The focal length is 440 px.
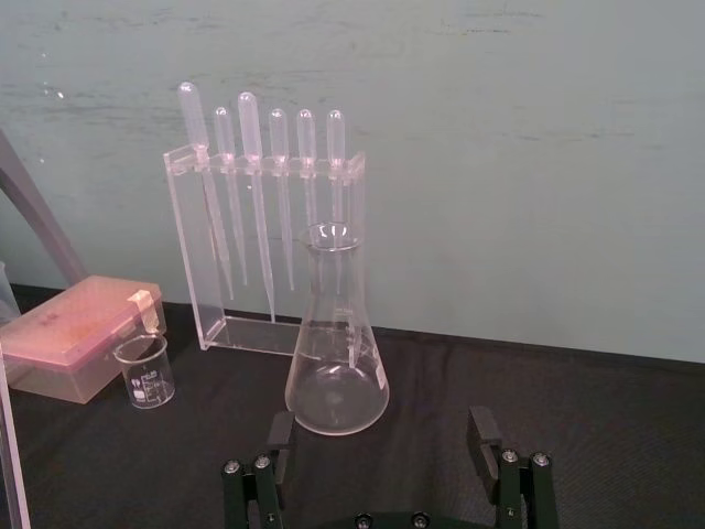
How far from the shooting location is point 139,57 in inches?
25.51

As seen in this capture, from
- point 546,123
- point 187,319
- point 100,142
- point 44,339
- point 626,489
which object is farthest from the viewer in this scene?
point 100,142

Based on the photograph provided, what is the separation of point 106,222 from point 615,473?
33.45 inches

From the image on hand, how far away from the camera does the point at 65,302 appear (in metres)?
0.400

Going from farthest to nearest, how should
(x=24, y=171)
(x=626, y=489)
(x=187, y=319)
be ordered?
(x=187, y=319) > (x=24, y=171) > (x=626, y=489)

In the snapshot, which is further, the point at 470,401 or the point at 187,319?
the point at 187,319

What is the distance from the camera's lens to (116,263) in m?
0.839

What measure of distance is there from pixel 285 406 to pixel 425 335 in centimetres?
16.2

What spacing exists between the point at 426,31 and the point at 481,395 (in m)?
0.445

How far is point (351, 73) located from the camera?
589 mm

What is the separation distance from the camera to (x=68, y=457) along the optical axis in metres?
0.314

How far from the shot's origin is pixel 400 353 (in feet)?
1.377

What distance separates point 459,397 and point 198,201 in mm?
283

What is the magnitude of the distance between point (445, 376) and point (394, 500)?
132 millimetres

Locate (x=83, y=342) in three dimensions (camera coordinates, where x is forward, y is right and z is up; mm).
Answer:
(351, -223, -58)

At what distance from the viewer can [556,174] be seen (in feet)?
1.897

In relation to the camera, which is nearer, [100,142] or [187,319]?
[187,319]

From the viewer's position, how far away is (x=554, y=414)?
349 millimetres

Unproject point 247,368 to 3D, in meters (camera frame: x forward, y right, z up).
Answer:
(0.399, -0.101, -0.089)

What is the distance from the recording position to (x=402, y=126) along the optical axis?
0.601 meters

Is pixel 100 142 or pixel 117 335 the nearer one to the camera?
pixel 117 335

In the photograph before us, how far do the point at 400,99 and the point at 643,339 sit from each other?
1.672 ft

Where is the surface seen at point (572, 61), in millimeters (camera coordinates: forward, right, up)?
(519, 260, 254)
